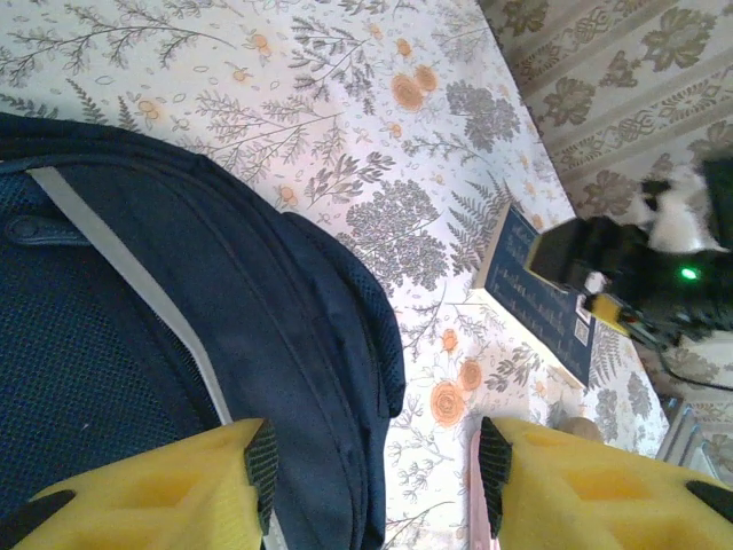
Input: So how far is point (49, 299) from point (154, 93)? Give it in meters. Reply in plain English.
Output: A straight line from point (49, 299) to point (154, 93) would be 0.180 meters long.
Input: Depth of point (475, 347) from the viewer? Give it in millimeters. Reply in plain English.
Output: The distance from the camera to point (475, 347) is 424 millimeters.
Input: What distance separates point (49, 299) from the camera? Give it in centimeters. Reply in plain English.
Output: Point (49, 299) sits 17.9 centimeters from the camera.
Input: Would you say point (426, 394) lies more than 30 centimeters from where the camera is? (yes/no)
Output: Yes.
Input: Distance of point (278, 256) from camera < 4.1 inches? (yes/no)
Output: No.
